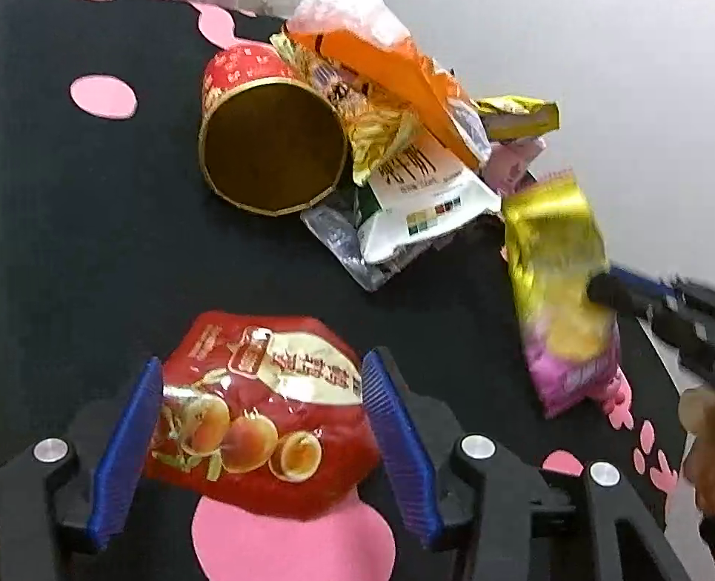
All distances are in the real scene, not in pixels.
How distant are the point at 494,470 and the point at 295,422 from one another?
0.076 m

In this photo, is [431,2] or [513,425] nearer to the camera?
[513,425]

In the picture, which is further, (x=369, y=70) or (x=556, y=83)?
(x=556, y=83)

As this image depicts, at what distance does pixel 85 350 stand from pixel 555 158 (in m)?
0.971

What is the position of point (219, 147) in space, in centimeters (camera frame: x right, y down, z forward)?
(-5.9, -6.3, 18.6)

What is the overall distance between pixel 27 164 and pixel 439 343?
0.714ft

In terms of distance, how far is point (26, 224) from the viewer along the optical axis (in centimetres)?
14.2

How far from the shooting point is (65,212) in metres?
0.156

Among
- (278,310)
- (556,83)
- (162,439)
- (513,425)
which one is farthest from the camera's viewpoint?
(556,83)

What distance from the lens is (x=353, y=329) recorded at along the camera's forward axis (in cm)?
20.6

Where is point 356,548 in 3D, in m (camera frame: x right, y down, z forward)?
(0.004, 0.091, 0.144)

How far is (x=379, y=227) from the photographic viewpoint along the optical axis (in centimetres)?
21.1

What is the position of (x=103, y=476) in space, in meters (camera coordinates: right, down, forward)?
(-0.042, 0.034, 0.066)

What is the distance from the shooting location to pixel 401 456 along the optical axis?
91mm

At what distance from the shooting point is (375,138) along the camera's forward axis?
200 millimetres

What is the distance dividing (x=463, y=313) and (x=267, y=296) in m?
0.124

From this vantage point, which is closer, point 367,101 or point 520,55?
point 367,101

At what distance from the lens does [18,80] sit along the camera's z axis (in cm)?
17.9

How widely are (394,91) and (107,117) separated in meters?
0.148

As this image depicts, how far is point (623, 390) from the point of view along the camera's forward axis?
281 millimetres

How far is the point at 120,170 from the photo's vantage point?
184 millimetres

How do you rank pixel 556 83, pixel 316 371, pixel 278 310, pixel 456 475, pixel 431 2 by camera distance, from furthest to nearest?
pixel 431 2 → pixel 556 83 → pixel 278 310 → pixel 316 371 → pixel 456 475

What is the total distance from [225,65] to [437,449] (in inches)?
7.76
